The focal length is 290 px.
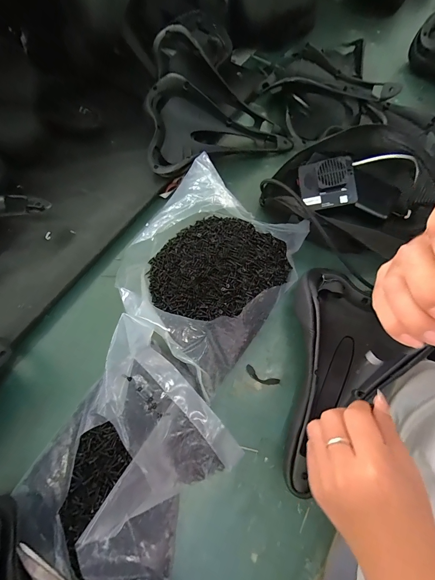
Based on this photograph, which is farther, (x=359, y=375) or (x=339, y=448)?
(x=359, y=375)

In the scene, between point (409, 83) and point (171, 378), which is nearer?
point (171, 378)

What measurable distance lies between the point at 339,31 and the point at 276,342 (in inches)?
29.05

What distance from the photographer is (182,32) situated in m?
0.428

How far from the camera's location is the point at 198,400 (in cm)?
34.8

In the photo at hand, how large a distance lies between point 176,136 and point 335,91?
308mm

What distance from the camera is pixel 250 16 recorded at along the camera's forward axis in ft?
1.990

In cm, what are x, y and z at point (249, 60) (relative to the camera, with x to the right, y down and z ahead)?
(7.0, -51.2, 65.2)

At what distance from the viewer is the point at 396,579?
224mm

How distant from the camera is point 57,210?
45.1 cm

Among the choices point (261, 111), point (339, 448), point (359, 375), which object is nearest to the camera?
point (339, 448)

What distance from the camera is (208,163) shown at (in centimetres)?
42.7

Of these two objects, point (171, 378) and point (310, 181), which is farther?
point (310, 181)

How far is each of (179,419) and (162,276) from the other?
18.8 centimetres

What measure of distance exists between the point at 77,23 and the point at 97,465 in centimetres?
60.8

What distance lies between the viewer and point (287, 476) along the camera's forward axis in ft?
0.992

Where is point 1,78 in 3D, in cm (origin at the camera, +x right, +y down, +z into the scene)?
(-31.5, -30.9, 42.7)

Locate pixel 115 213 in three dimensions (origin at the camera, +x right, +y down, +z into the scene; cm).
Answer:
(-15.4, -11.6, 44.6)

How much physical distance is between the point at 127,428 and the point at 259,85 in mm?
623

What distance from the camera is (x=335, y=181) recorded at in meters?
0.424

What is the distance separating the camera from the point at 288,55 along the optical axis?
573 mm

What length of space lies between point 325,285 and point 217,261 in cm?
15.0

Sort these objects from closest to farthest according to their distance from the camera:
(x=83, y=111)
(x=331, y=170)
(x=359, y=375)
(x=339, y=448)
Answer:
(x=339, y=448) → (x=359, y=375) → (x=331, y=170) → (x=83, y=111)
